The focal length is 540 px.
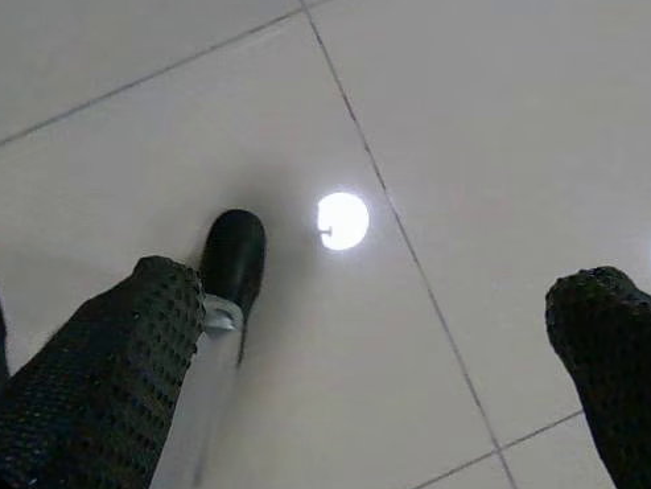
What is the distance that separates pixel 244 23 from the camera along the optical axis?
0.61m

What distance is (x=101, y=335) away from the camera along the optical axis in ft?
0.24

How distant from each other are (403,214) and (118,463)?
58.1 cm

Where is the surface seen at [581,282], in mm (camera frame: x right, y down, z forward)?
(47, 7, 95)

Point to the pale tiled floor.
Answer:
(556, 89)

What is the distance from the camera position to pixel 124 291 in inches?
3.36

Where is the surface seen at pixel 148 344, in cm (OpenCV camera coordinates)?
(-2.6, 1.4, 7.8)

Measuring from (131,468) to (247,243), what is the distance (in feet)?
1.61

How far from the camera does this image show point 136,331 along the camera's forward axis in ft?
0.25

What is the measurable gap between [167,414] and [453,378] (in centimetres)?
60.7

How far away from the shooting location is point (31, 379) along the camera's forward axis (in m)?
0.06

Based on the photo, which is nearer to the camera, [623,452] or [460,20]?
[623,452]

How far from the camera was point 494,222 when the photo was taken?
2.081 ft

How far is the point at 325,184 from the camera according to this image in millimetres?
626

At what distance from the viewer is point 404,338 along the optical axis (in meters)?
0.64

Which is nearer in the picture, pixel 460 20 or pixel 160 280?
pixel 160 280

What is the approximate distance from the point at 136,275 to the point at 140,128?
56.7 centimetres

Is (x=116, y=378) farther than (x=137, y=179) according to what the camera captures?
No
